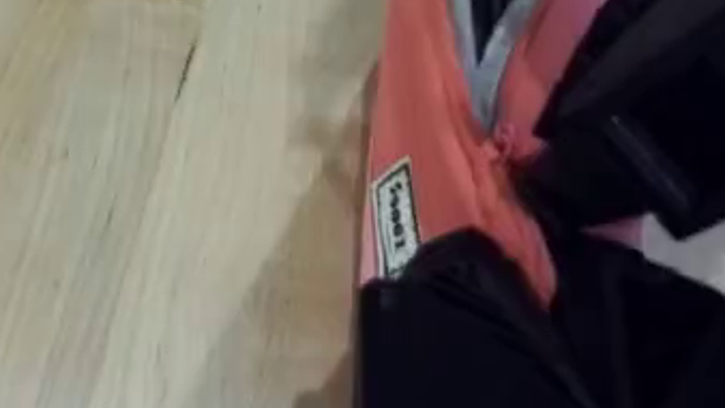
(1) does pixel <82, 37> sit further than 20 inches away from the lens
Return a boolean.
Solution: False
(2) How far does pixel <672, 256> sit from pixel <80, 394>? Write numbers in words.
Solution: Eight inches.
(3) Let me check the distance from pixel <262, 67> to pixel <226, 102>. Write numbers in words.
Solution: One inch.
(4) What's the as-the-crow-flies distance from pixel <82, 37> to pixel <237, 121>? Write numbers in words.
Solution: Three inches.
